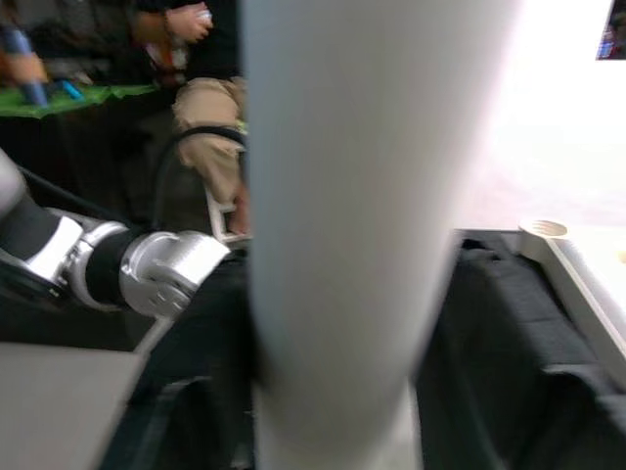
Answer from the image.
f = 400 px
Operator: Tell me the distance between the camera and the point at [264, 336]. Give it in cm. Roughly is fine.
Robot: The depth is 7 centimetres.
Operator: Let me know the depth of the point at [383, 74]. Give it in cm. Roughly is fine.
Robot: Estimated at 5 centimetres.
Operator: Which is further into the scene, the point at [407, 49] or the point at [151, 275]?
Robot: The point at [151, 275], it's more distant.
